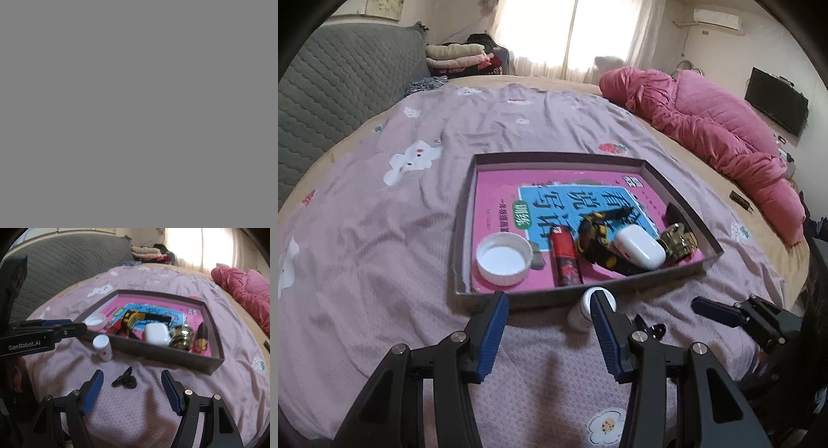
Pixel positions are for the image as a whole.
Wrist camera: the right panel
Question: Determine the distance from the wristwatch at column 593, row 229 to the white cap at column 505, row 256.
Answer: 82 millimeters

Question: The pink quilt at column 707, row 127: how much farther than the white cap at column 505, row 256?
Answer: 362 millimeters

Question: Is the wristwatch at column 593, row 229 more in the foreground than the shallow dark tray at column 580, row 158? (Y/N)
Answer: Y

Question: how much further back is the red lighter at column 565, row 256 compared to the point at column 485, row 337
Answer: 118 millimeters

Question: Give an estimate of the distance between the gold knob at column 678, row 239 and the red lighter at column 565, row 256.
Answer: 127 millimeters

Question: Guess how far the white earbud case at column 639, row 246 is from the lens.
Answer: 203 millimeters

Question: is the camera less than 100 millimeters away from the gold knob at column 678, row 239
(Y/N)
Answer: N

